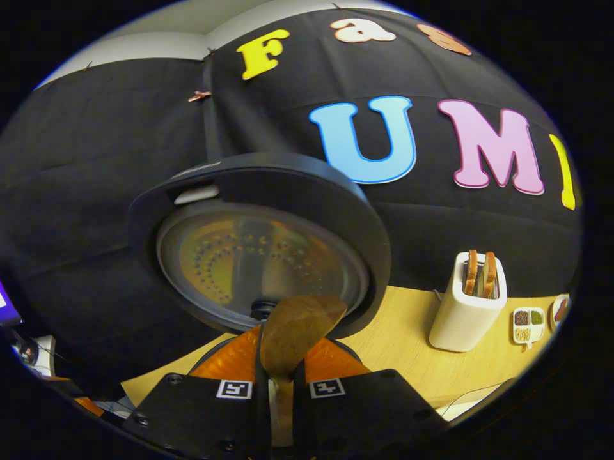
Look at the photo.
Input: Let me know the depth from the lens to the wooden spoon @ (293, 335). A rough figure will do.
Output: 9cm
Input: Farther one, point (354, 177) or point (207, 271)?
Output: Point (354, 177)
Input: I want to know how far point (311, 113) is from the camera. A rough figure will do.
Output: 60cm
